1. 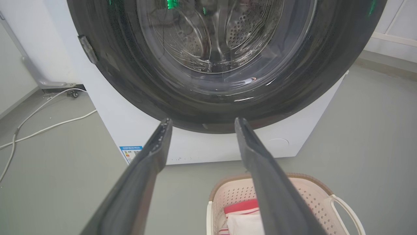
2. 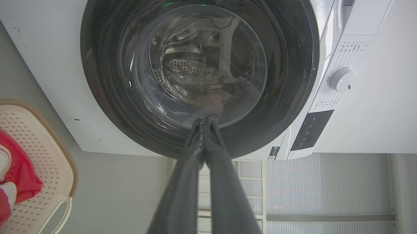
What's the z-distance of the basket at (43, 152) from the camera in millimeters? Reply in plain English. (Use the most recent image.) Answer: From the look of it, the basket at (43, 152) is 378 mm from the camera.
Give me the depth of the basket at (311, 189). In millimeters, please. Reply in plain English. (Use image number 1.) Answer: In camera coordinates, the basket at (311, 189) has a depth of 410 mm.
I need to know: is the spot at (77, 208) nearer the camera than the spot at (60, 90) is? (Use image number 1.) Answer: yes
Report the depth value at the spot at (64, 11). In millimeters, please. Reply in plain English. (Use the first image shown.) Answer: The scene depth at the spot at (64, 11) is 259 mm.
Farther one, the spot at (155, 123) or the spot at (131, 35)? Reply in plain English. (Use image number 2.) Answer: Of the pair the spot at (155, 123) and the spot at (131, 35), the one farther out is the spot at (155, 123).
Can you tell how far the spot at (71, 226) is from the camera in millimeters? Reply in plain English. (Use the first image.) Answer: Seen from the camera, the spot at (71, 226) lies at a depth of 457 mm.
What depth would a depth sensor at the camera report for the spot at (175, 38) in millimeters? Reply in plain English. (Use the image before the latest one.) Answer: From the look of it, the spot at (175, 38) is 349 mm from the camera.
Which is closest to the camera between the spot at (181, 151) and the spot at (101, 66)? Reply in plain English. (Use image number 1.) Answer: From the camera's viewpoint, the closer of the spot at (181, 151) and the spot at (101, 66) is the spot at (101, 66).
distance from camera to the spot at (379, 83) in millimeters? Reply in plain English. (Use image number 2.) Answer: The spot at (379, 83) lies at roughly 414 mm from the camera.
